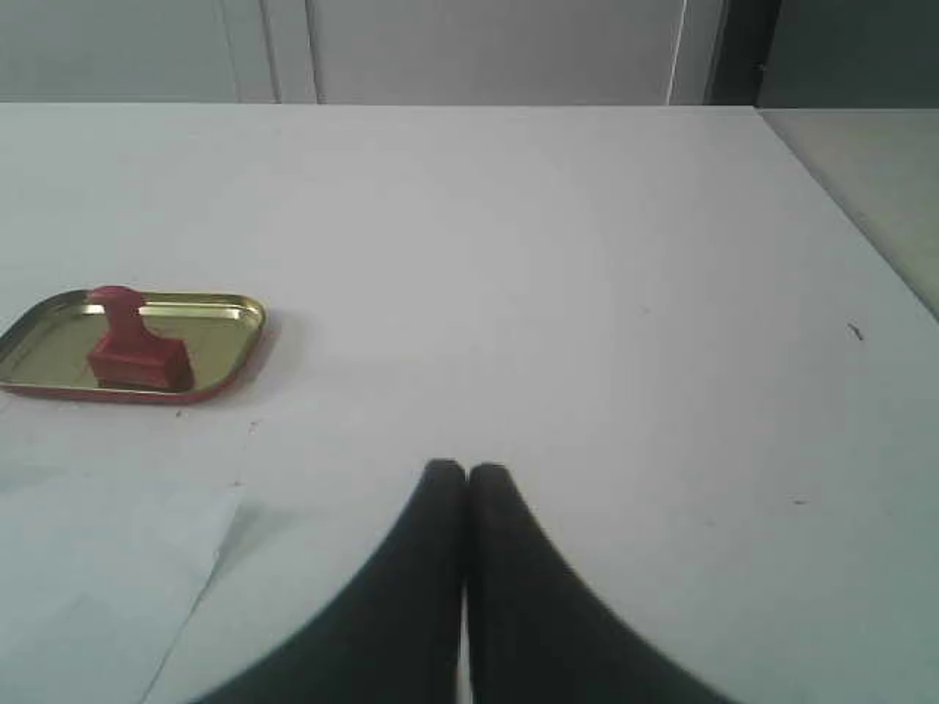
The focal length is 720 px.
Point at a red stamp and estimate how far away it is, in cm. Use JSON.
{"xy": [132, 342], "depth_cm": 38.1}
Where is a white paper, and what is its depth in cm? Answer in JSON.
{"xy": [88, 588], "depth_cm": 28.9}
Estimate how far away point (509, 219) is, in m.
0.521
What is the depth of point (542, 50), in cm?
83.2
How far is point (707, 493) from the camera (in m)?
0.321
